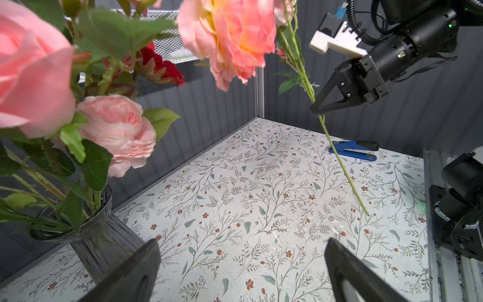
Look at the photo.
Which vertical edge of the frame is not the closest one to the pink flower at pixel (118, 128), right or left?
a) right
b) left
-> a
Someone ordered these by distance from the lens, farthest first: the vase at pixel (104, 243), then the pink flower at pixel (118, 128). Is that wrong or correct?
a) correct
b) wrong
-> a
Would a line sliding down from the top of the photo reach the vase at pixel (104, 243) before the pink flower at pixel (118, 128)?
a) no
b) yes
-> a
Would the vase at pixel (104, 243) need a longer hook than the pink flower at pixel (118, 128) to pull it in to the camera?
a) no
b) yes
-> b
